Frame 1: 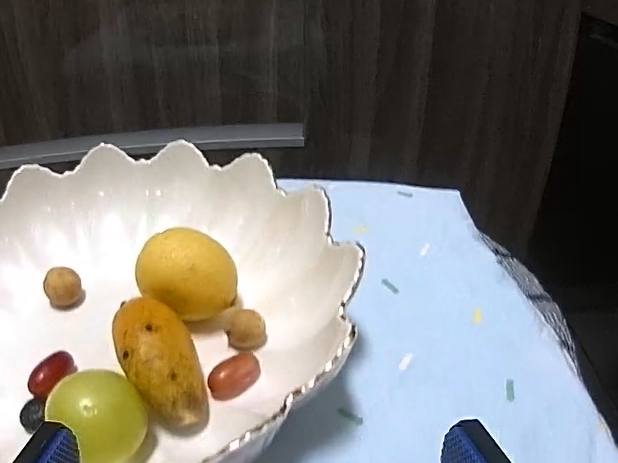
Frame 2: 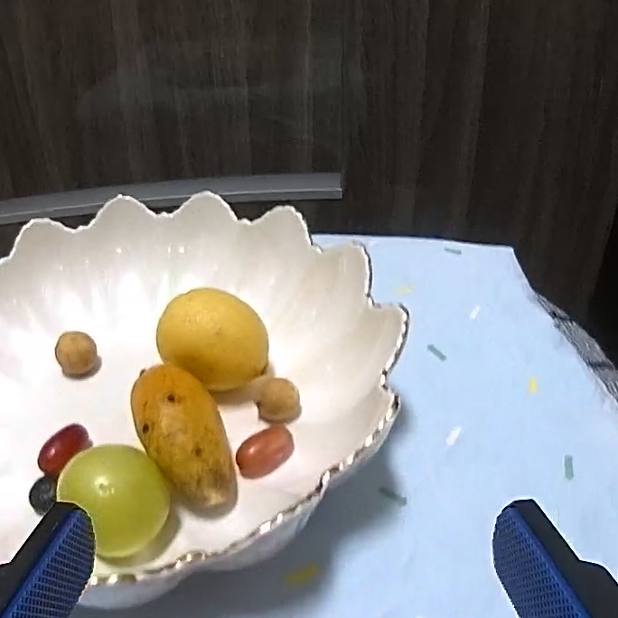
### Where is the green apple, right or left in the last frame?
Left

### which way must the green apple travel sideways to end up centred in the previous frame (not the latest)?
Right

